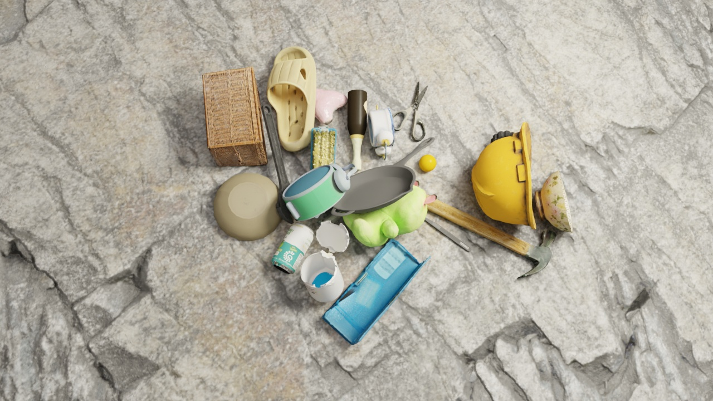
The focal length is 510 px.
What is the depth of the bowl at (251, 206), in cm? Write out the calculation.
Opposite edges: (247, 172), (247, 241)
Real size ~ 14.7 cm
Size in pixels = 241 - 172 = 69 px
Depth = focal length * real size / size in pixels = 510 * 14.7 / 69 = 108.7 cm
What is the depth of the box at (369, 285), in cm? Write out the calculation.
Opposite edges: (408, 252), (337, 332)
Real size ~ 22.0 cm
Size in pixels = sqrt((408 - 337)**2 + (332 - 252)**2) = 107 px
Depth = focal length * real size / size in pixels = 510 * 22.0 / 107 = 104.9 cm
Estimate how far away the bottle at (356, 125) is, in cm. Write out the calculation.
Opposite edges: (358, 89), (356, 170)
Real size ~ 18.7 cm
Size in pixels = sqrt((358 - 356)**2 + (170 - 89)**2) = 81 px
Depth = focal length * real size / size in pixels = 510 * 18.7 / 81 = 117.7 cm
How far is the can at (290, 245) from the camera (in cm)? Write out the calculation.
Opposite edges: (306, 225), (280, 270)
Real size ~ 10.9 cm
Size in pixels = sqrt((306 - 280)**2 + (270 - 225)**2) = 52 px
Depth = focal length * real size / size in pixels = 510 * 10.9 / 52 = 106.9 cm
